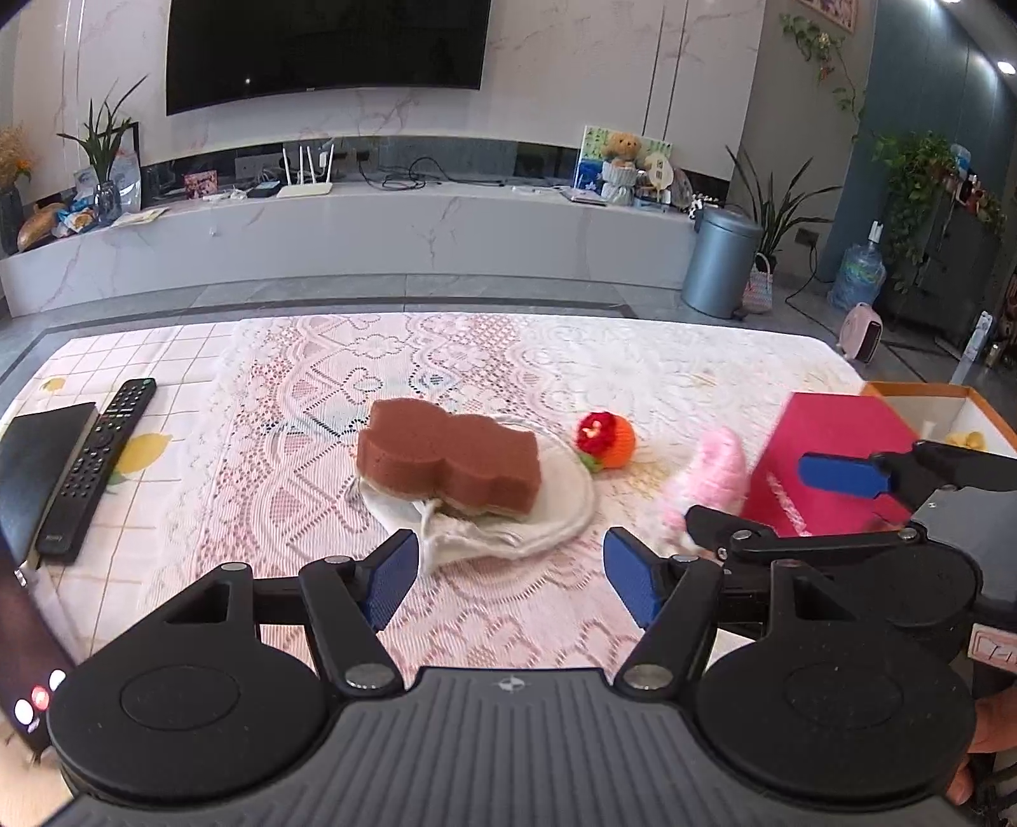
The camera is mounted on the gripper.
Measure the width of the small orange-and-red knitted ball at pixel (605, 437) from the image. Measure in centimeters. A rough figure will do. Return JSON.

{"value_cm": 5}

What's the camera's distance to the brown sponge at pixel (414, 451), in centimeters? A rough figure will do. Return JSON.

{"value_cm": 28}

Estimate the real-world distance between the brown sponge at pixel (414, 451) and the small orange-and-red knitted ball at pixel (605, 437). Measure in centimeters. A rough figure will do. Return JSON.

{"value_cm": 14}

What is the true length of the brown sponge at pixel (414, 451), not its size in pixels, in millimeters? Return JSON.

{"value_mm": 116}

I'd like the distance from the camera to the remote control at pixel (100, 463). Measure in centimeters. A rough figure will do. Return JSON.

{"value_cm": 28}

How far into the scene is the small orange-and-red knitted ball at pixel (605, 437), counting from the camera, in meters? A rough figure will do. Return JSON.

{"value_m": 0.34}

